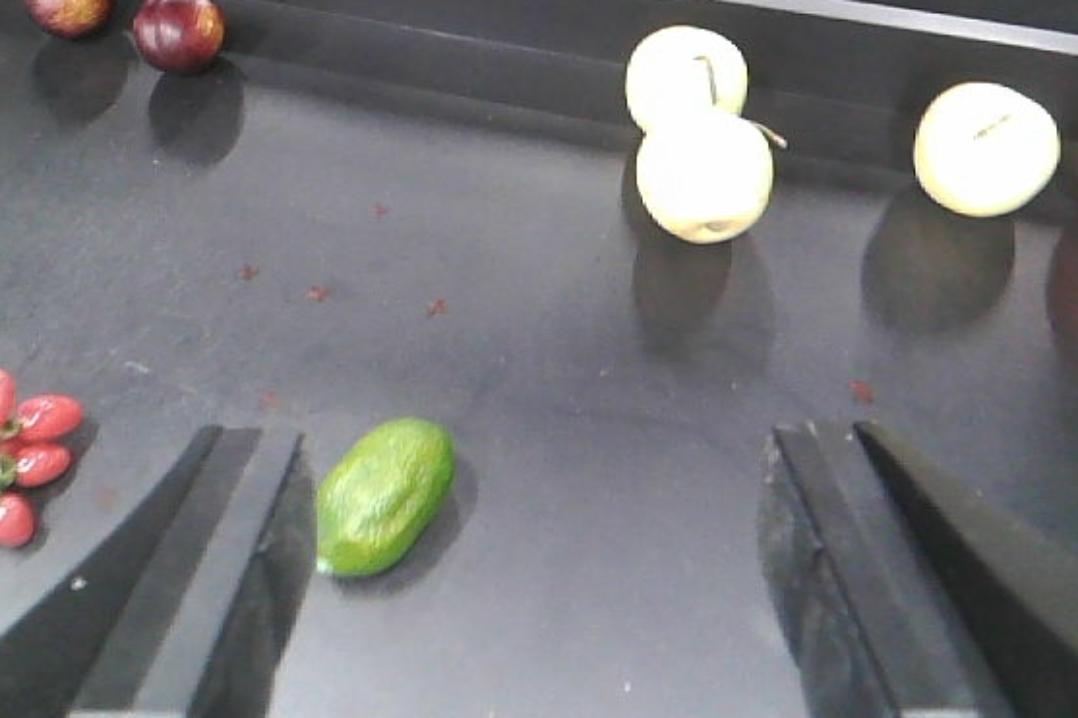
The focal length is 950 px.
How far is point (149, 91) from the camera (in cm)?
72.3
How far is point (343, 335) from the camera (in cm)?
56.4
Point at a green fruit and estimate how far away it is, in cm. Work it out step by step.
Position in the image: (380, 496)
Edge pixels: (323, 572), (434, 424)
Size in the image = sqrt((434 - 323)^2 + (572 - 424)^2) = 185 px
Physical size: about 8.5 cm
Distance = focal length * physical size / size in the image = 950 * 8.5 / 185 = 43.6 cm
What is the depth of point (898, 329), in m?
0.573
